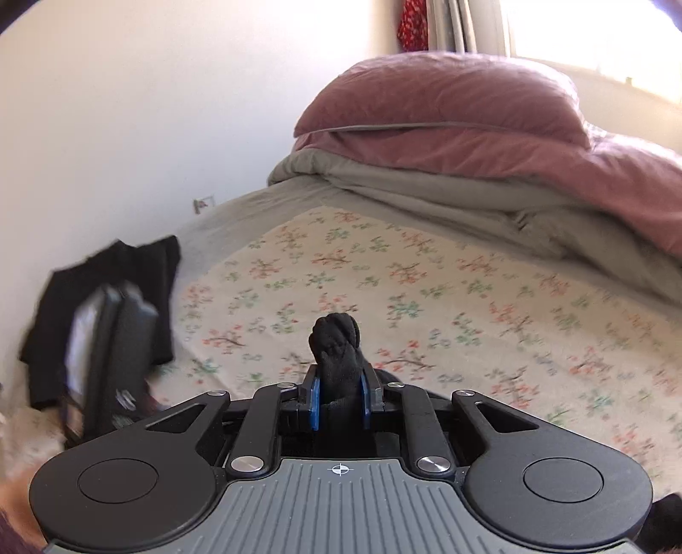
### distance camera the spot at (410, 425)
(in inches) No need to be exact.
3 inches

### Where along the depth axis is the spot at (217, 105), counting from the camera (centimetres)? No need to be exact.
105 centimetres

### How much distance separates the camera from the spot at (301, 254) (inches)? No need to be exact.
18 inches

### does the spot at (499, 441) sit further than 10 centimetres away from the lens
No

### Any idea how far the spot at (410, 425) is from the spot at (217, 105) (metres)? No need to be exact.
1.37 metres

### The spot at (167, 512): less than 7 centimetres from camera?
Yes

